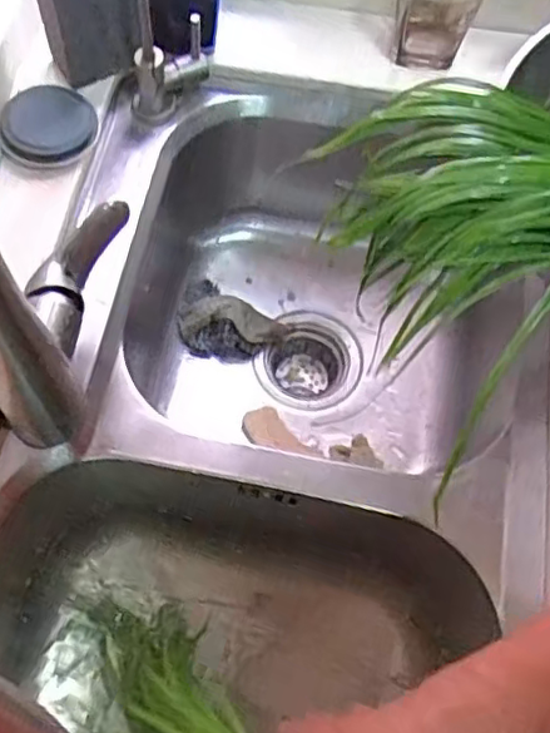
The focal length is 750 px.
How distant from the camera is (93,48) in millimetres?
635

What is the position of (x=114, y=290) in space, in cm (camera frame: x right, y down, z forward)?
(-12.9, -6.1, 59.4)

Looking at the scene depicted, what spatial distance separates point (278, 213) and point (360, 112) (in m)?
0.15

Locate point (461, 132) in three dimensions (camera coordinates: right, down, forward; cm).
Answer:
(12.8, -16.3, 54.0)

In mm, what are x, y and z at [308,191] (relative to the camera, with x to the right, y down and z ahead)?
(33, -183, 794)

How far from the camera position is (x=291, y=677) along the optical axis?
1.998 feet

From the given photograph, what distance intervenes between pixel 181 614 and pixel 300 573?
110mm

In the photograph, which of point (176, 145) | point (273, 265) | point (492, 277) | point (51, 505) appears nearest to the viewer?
point (492, 277)

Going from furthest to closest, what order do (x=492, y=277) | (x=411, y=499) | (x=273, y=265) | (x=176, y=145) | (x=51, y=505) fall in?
(x=273, y=265), (x=176, y=145), (x=51, y=505), (x=411, y=499), (x=492, y=277)

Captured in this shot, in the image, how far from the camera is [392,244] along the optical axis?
549 mm

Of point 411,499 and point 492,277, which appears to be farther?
point 411,499

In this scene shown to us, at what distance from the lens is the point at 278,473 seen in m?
0.57

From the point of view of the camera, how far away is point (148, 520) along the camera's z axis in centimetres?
67.0

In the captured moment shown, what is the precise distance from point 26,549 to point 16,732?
0.43 meters

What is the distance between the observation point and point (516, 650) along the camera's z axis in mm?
408

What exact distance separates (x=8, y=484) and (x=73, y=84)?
366 millimetres

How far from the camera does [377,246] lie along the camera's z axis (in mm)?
553

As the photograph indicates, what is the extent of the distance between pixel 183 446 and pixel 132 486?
115 mm

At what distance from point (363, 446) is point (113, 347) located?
285mm

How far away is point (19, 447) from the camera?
537 millimetres

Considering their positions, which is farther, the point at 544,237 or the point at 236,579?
the point at 236,579

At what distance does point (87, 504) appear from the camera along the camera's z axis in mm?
651
